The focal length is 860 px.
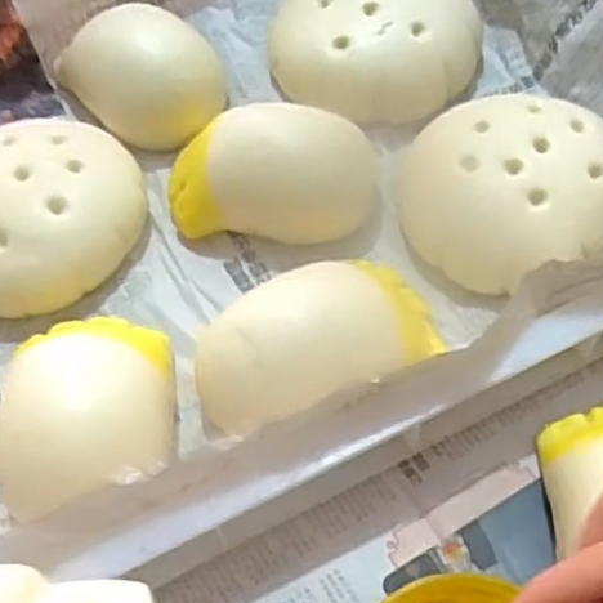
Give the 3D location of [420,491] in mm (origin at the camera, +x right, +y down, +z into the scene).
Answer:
(57, 90, 399)

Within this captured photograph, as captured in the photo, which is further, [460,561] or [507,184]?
[507,184]

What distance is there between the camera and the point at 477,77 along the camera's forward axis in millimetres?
538

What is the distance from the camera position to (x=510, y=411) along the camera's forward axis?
0.42 m

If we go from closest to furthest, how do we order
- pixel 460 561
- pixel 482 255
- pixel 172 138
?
1. pixel 460 561
2. pixel 482 255
3. pixel 172 138

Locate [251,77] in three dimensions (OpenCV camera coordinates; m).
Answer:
(-0.031, -0.139, 0.550)

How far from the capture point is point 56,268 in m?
0.46

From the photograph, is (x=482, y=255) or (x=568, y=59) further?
(x=568, y=59)

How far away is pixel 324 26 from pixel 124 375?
10.02 inches

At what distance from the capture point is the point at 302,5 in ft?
1.78

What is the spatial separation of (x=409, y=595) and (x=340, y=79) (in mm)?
336

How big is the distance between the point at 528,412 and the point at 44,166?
0.29 metres

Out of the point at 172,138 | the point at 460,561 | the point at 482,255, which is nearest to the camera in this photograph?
the point at 460,561

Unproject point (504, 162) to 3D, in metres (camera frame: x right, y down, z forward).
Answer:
(0.105, -0.071, 0.448)

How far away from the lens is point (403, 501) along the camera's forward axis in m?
0.40

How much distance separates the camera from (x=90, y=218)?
46.4cm

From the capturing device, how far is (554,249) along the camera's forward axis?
0.43 metres

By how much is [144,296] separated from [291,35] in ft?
0.61

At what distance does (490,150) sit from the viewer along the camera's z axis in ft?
1.49

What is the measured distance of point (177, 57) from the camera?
1.662ft

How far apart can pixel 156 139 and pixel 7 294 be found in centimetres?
12.8

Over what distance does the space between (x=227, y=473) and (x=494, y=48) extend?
33.9 cm
